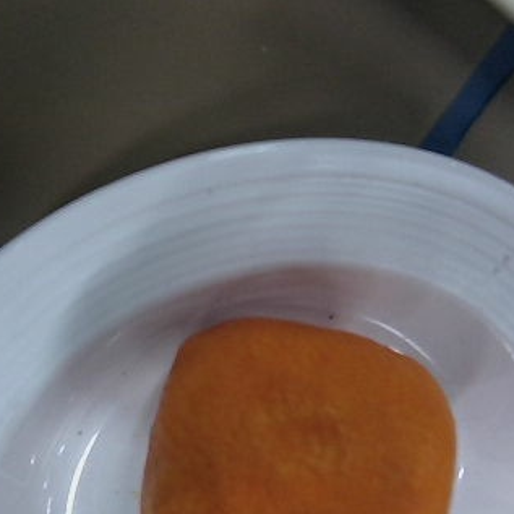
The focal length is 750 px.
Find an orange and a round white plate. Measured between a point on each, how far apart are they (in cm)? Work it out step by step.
Orange: at (302, 456), depth ~ 17.8 cm
Round white plate: at (0, 448), depth ~ 18.9 cm
Difference in the image plane ~ 7.5 cm
Depth difference = 18.9 - 17.8 = 1.1 cm
Total distance = sqrt(difference in the image plane**2 + depth difference**2) = sqrt(7.5**2 + 1.1**2) = 7.6 cm
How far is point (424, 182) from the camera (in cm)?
18.1
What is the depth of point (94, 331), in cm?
18.2
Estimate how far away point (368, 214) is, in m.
0.183
